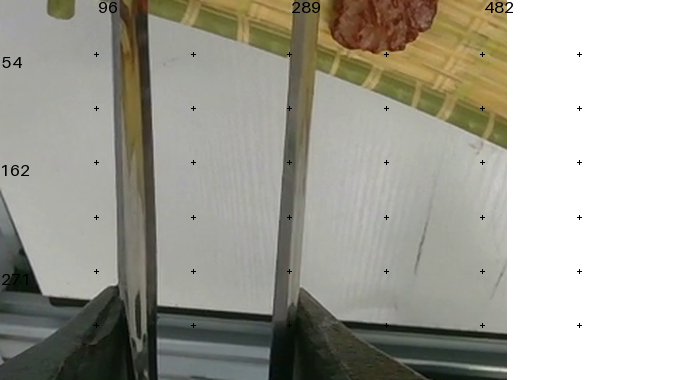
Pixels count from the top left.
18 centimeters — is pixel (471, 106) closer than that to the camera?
No
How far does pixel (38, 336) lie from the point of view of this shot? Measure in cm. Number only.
38.8
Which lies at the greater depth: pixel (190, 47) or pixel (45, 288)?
pixel (45, 288)
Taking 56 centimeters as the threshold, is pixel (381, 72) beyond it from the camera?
No
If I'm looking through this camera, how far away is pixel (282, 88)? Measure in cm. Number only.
24.3
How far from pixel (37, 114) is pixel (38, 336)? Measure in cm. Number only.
18.4
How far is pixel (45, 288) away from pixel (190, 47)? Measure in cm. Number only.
18.7
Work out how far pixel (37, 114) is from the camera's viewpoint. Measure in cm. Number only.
26.6
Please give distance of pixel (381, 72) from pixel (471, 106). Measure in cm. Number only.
3.5
